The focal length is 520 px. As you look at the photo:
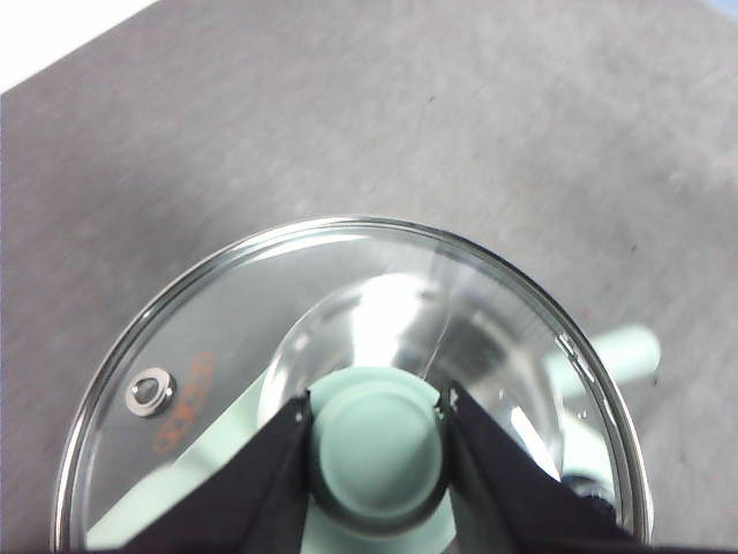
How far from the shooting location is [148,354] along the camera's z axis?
145 mm

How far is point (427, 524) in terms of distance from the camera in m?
0.102

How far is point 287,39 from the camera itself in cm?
54.6

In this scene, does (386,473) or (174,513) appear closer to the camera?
(174,513)

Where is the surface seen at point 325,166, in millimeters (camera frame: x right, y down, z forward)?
(-48, -103, 485)

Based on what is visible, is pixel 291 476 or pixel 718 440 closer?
pixel 291 476

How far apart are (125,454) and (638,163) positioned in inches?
20.93

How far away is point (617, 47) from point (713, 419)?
40.8 centimetres

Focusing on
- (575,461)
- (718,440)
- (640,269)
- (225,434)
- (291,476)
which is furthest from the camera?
(640,269)

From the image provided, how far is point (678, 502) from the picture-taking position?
1.298 feet

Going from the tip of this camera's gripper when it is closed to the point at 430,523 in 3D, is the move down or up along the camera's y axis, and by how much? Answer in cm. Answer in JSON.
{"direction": "down", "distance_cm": 1.8}

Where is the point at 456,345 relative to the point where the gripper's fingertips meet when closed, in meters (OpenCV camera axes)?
(0.024, -0.008, 0.046)

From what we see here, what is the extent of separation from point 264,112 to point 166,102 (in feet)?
0.303

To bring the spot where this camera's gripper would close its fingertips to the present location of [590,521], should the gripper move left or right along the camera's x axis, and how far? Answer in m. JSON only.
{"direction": "right", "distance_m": 0.028}

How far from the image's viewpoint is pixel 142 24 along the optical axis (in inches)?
21.15

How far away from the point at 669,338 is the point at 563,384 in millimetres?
344

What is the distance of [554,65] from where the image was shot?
569mm

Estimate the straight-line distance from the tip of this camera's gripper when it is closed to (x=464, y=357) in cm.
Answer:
5.4

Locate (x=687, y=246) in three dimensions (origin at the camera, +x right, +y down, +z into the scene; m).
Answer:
(0.289, -0.029, 0.491)

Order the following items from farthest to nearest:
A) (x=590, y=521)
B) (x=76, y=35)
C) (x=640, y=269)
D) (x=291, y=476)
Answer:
(x=76, y=35) → (x=640, y=269) → (x=291, y=476) → (x=590, y=521)

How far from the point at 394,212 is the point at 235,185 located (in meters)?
0.144

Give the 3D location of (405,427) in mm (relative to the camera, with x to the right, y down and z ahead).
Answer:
(5, 29, 102)

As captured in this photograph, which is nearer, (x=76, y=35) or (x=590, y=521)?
(x=590, y=521)

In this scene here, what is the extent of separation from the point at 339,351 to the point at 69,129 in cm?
44.6

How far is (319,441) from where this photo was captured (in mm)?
99

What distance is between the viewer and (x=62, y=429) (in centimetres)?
37.3

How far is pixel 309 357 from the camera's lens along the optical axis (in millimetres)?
152
